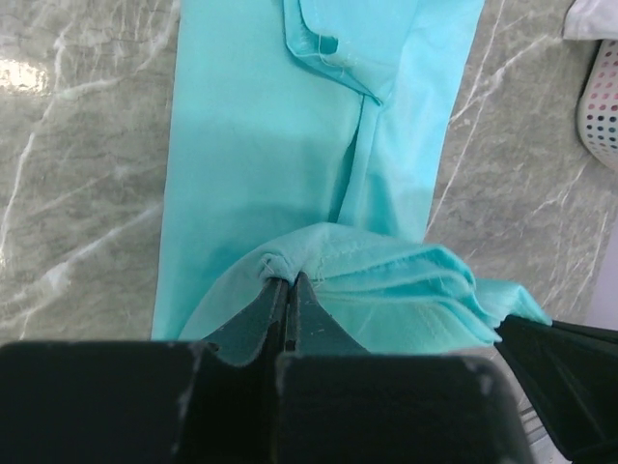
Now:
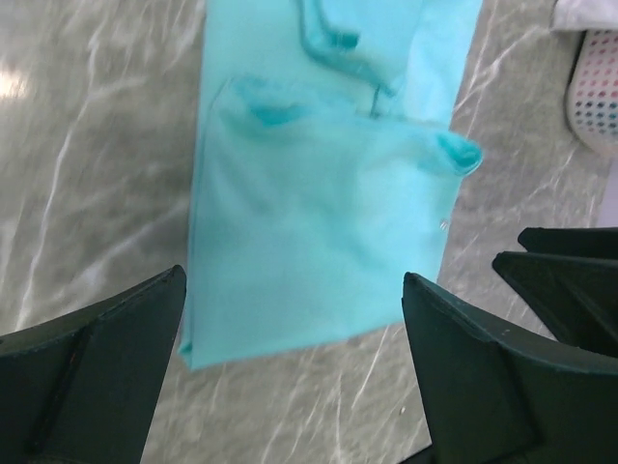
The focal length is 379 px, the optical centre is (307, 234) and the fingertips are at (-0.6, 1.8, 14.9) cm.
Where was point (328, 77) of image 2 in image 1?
[311, 84]
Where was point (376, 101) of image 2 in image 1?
[362, 110]
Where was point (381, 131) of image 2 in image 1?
[368, 139]
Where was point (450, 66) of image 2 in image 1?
[446, 75]
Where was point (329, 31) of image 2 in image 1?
[311, 34]
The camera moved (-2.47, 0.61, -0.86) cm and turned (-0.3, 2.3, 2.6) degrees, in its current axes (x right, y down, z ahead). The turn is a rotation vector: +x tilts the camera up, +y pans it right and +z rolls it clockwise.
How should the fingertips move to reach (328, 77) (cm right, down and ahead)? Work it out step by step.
In image 1: (311, 84)
Lens distortion: small
Corrected for the turn = (311, 84) rotated by (0.3, -2.3, -2.6) degrees = (289, 82)
Shift in x = 289 - 328 = -39 px
Pixels from centre = 289 - 307 = -18 px
Depth = (focal length * move right - pixels from centre * move ahead) / shift = (379 * (-2.47) - (-18) * (-0.86)) / (-39) = (-936.13 - 15.48) / (-39) = -951.61 / (-39) = 24.4 cm
Right of the camera = (x - centre x) * depth / focal length = (328 - 307) * 24.4 / 379 = 1.4 cm
Down from the camera = (y - centre y) * depth / focal length = (77 - 234) * 24.4 / 379 = -10.1 cm
From the fingertips = (right, down, depth) - fingertips = (1.4, -10.1, 24.4) - (-0.6, 1.8, 14.9) = (2.0, -11.9, 9.5) cm
Would the fingertips close on that exact spot? no
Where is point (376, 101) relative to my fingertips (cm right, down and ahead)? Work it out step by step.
In image 1: (362, 110)
Lens distortion: small
Corrected for the turn = (362, 110) rotated by (0.3, -2.3, -2.6) degrees = (341, 106)
Shift in x = 341 - 376 = -35 px
Pixels from centre = 341 - 307 = 34 px
Depth = (focal length * move right - pixels from centre * move ahead) / shift = (379 * (-2.47) - 34 * (-0.86)) / (-35) = (-936.13 - (-29.24)) / (-35) = -906.89 / (-35) = 25.9 cm
Right of the camera = (x - centre x) * depth / focal length = (376 - 307) * 25.9 / 379 = 4.7 cm
Down from the camera = (y - centre y) * depth / focal length = (101 - 234) * 25.9 / 379 = -9.1 cm
From the fingertips = (right, down, depth) - fingertips = (4.7, -9.1, 25.9) - (-0.6, 1.8, 14.9) = (5.3, -10.9, 11.0) cm
Would the fingertips close on that exact spot? no
